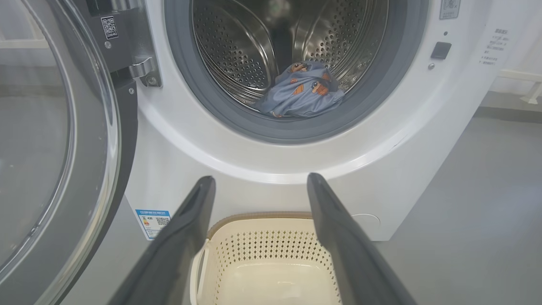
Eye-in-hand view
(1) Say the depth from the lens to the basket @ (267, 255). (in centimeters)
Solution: 51.6
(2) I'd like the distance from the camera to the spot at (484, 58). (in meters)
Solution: 0.293
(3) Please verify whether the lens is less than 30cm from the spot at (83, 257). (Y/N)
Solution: Y.
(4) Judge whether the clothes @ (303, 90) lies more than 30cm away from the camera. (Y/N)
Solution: Y.
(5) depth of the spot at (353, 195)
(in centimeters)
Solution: 44.9
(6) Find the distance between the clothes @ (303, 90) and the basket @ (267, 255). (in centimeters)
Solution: 35.8
